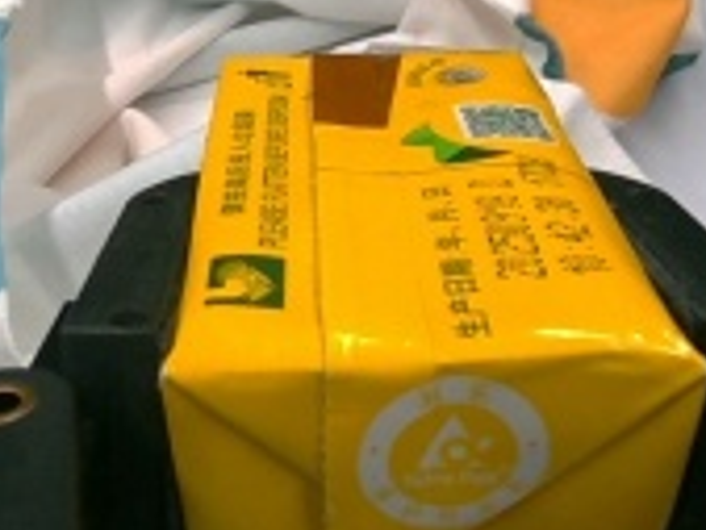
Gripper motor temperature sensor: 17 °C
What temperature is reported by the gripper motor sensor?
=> The gripper motor sensor reports a temperature of 17 °C.
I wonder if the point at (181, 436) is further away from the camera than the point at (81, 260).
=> No.
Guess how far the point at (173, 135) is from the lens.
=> It's 33.3 cm away.
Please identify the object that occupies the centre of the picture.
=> It is a yellow carton with printed text and symbols on it.
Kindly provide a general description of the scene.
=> A yellow carton bearing dark printed text, a small square code and a pale circular logo fills much of the view. Black parts are visible on either side of it. Behind it lies crumpled, mostly white material, with an orange shape at the upper right.
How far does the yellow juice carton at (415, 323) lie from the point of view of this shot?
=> About 6.2 cm from the camera.
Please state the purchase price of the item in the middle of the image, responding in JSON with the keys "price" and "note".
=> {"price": null, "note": "The purchase price cannot be determined from the photo."}
